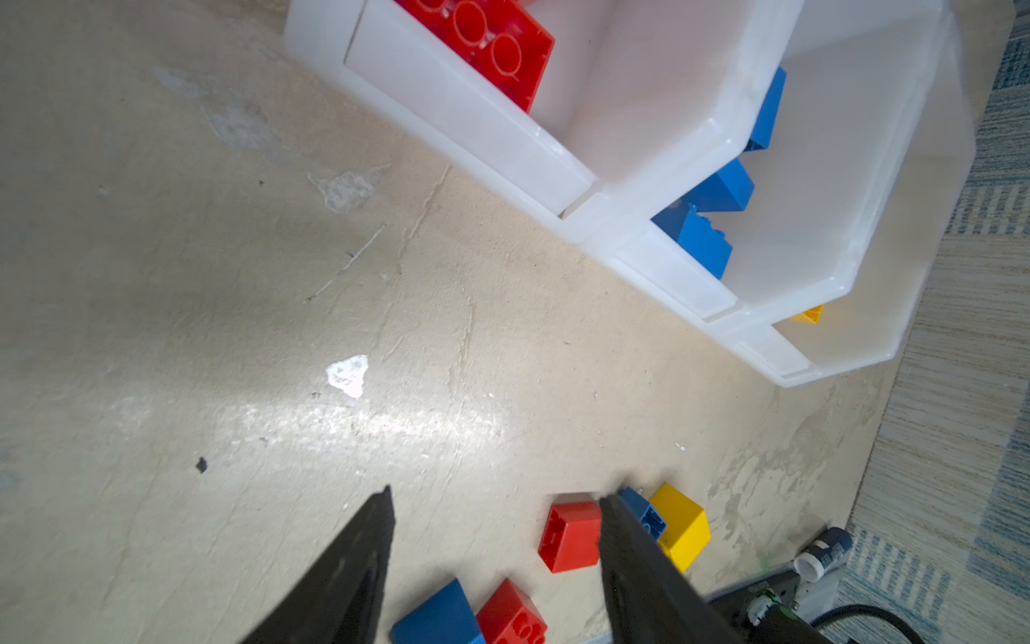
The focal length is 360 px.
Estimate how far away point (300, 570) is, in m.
0.158
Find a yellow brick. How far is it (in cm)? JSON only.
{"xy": [684, 540], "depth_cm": 24.7}
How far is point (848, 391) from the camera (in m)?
0.434
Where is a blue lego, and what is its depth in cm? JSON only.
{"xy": [441, 622], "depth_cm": 18.2}
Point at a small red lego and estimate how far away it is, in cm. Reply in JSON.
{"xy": [570, 540], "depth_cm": 21.6}
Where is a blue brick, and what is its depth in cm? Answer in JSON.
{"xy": [763, 141], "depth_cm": 20.2}
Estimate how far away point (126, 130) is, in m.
0.109
